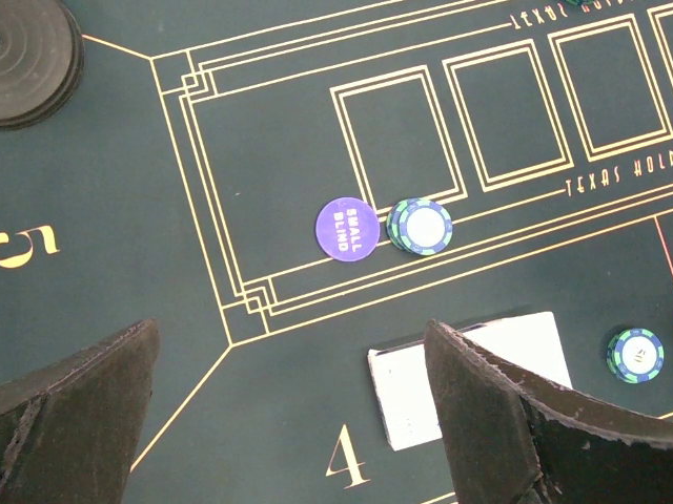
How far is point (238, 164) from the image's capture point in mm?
328

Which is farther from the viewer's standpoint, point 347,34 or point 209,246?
point 347,34

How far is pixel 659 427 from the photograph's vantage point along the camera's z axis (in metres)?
0.07

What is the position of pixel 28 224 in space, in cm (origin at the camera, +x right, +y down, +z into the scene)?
(-21.6, -2.0, 30.5)

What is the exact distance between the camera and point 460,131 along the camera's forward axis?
0.35 meters

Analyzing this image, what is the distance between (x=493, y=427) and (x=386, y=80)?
0.30 meters

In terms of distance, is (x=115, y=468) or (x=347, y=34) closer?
(x=115, y=468)

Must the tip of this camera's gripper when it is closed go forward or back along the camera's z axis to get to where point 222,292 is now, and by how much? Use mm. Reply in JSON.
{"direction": "forward", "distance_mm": 172}

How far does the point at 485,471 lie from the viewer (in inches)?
3.90

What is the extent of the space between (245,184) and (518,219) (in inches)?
8.25

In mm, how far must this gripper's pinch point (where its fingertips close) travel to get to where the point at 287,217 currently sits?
190

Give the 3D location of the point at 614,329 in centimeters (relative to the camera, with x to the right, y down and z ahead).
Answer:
(21.5, 6.0, 35.7)

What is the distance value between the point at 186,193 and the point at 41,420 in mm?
259

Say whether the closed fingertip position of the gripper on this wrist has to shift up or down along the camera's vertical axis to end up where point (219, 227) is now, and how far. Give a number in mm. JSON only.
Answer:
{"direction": "up", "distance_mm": 43}

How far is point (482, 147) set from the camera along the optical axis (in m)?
0.35

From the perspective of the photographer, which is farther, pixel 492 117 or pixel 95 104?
pixel 492 117

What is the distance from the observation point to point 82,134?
0.32m

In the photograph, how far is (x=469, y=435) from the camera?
0.11m

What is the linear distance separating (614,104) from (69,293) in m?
0.44

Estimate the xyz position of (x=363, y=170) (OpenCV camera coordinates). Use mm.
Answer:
(20, -61, 340)

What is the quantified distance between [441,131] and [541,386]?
28.6cm

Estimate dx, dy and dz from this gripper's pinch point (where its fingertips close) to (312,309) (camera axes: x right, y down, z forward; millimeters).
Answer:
(-2, 16, 179)

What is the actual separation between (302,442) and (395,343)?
97mm

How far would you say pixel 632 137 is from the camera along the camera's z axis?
0.37 metres

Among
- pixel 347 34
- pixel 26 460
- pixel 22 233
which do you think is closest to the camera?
pixel 26 460

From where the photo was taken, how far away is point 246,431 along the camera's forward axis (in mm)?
314

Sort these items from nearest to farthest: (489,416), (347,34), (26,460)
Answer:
(26,460) → (489,416) → (347,34)
